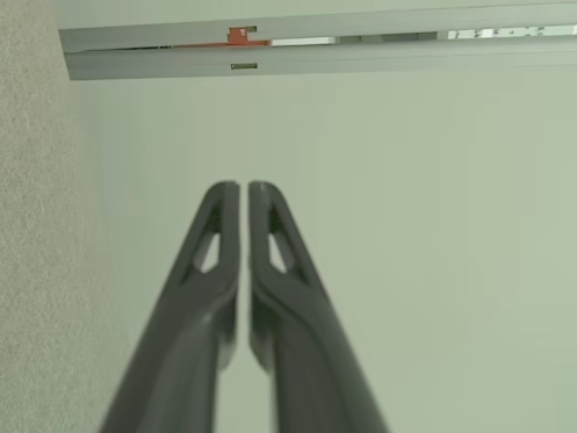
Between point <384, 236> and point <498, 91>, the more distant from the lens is point <384, 236>.
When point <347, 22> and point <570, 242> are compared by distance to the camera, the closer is point <347, 22>.
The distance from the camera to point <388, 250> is 0.937 m.
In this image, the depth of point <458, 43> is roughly 0.731 m.
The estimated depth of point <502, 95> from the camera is 0.778 m.
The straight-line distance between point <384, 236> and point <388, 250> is 0.030 m.
